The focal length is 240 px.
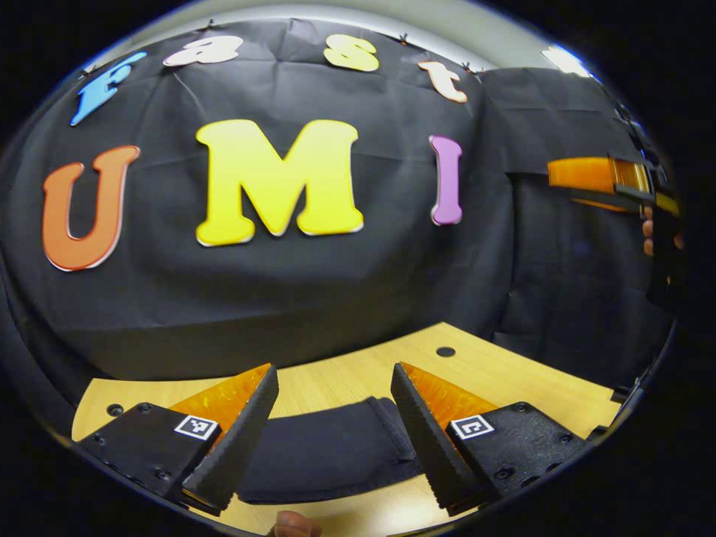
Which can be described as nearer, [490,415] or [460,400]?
[490,415]

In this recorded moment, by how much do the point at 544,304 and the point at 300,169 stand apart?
1059 mm

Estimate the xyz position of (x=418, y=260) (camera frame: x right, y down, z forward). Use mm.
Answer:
(172, -26, 665)

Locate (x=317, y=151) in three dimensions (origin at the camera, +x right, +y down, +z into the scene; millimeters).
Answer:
(-85, -296, 465)

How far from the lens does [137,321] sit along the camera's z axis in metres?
0.325

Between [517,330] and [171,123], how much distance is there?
1.476 meters

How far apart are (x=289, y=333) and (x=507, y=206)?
3.128ft

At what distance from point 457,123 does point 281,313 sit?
84.6cm

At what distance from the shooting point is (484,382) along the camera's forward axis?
1.426 feet

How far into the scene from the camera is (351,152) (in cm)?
50.5

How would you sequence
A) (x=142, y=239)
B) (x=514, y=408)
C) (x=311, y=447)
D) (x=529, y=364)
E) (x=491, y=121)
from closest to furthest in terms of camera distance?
(x=514, y=408) < (x=311, y=447) < (x=142, y=239) < (x=529, y=364) < (x=491, y=121)

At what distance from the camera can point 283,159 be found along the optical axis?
436mm

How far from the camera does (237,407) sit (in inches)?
3.12

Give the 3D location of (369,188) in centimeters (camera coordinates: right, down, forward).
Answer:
(3.0, -21.8, 54.4)

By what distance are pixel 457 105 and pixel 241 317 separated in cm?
96.9

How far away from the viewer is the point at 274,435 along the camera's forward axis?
29.8 centimetres

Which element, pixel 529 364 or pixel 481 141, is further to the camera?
pixel 481 141

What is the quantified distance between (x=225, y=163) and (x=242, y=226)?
155 mm

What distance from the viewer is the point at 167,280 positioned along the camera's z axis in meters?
0.356

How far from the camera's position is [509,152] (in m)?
0.680

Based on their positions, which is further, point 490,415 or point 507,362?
point 507,362

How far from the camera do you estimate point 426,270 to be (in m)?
0.697

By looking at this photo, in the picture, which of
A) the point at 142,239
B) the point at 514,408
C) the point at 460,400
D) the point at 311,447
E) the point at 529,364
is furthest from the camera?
the point at 529,364
